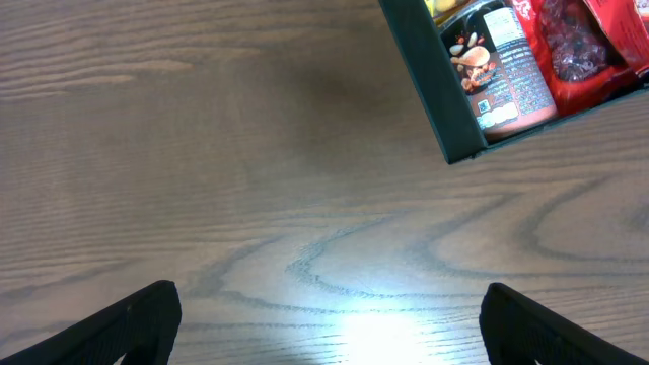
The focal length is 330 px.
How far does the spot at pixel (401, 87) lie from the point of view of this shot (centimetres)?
about 31.1 centimetres
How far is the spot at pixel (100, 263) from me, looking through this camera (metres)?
about 0.322 metres
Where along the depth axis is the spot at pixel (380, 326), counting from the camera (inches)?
about 11.8 inches
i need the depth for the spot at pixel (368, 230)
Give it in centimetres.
about 30.5 centimetres
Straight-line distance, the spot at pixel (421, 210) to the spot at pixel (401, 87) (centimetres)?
about 11.7 centimetres
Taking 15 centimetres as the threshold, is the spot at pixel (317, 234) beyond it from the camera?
yes
